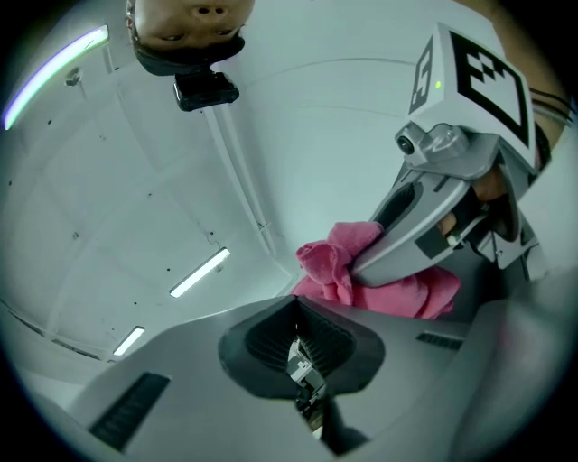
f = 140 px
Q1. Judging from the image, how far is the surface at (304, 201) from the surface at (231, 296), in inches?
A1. 105.9 in

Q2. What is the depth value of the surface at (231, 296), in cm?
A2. 282.7 cm

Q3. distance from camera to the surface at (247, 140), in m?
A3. 1.583 m

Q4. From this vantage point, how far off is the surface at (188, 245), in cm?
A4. 194.2 cm

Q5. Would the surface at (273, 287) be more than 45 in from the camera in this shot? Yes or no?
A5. yes

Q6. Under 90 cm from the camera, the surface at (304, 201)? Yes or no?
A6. no

